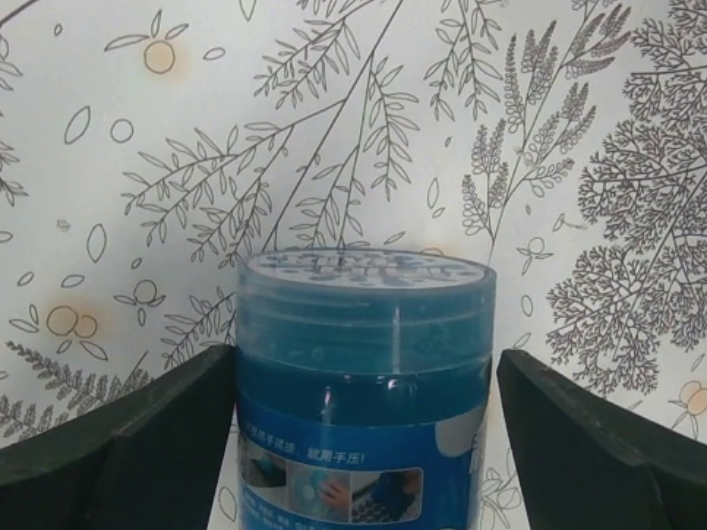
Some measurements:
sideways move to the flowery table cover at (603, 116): Right by 7.6 cm.
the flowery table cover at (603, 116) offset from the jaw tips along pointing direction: 8.0 cm.
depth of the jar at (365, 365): 11.7 cm.
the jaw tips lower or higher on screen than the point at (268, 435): Higher.
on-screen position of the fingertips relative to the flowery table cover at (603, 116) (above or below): Below.
